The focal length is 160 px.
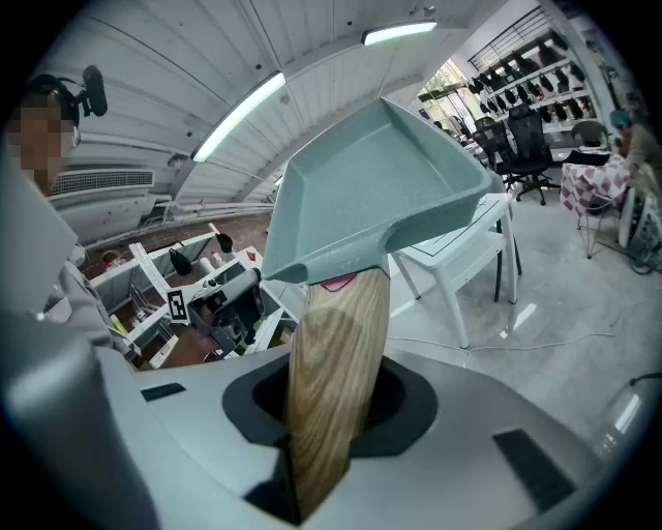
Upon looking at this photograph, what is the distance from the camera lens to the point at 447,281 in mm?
611

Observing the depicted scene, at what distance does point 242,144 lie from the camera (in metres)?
1.943

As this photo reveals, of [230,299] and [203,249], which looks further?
[203,249]

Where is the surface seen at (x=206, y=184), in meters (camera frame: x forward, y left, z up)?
(2.120, 2.202, 1.418)

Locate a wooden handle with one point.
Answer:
(331,363)

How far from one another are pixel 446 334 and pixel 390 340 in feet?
1.641

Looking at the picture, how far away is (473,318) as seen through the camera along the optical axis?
96.0 centimetres

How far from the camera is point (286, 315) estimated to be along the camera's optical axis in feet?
6.911

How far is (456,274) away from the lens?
664mm

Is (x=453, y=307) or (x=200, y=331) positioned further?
(x=453, y=307)

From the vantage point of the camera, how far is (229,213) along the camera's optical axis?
9.853ft

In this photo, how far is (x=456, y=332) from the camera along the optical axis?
0.755 meters

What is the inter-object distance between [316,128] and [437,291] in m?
3.825

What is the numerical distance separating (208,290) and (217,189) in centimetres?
343.0

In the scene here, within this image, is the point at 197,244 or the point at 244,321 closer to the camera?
the point at 244,321

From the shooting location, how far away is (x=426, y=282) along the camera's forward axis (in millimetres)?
1576

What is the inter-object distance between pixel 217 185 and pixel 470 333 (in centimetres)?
410.2

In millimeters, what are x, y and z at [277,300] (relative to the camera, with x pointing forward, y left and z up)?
(2017, 736, -469)

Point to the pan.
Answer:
(378,198)
